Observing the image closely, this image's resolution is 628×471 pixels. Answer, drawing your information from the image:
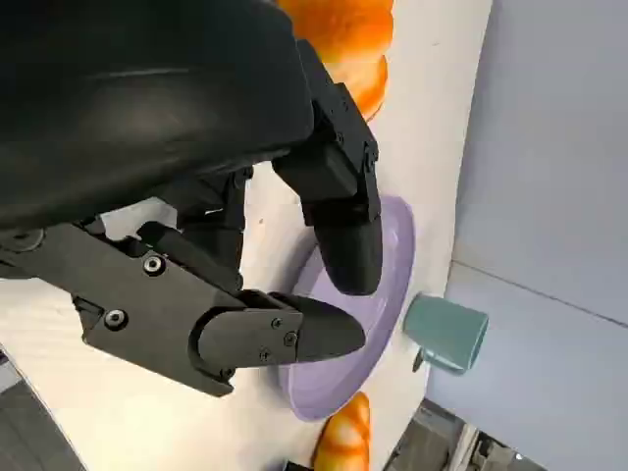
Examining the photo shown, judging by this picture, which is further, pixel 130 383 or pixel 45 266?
pixel 130 383

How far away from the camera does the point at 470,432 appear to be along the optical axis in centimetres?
153.0

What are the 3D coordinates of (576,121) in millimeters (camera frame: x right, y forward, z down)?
(306, 454, -138)

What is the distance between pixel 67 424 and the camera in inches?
6.76

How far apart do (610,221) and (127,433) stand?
1.828ft

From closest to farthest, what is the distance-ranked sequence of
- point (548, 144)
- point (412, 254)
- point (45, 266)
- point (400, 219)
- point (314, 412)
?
1. point (45, 266)
2. point (314, 412)
3. point (400, 219)
4. point (412, 254)
5. point (548, 144)

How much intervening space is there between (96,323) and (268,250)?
0.18 meters

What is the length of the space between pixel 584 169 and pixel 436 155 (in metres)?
0.19

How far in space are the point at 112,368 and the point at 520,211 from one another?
54.4 cm

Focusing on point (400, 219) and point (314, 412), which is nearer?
point (314, 412)

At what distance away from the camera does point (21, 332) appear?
145 millimetres

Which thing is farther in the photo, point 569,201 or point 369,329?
point 569,201

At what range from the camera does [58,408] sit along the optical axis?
16.6cm

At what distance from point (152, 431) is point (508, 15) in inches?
21.38

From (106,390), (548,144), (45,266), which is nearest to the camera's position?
(45,266)

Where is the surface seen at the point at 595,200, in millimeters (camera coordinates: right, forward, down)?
(346, 480, -46)

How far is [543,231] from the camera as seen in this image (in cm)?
54.2

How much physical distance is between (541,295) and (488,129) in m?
0.27

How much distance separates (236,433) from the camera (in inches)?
11.40

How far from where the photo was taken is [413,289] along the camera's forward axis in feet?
1.81

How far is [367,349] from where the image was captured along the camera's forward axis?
1.340 feet

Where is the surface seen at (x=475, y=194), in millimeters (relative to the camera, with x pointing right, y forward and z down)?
(238, 589, -65)

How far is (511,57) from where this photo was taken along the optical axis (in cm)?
46.9
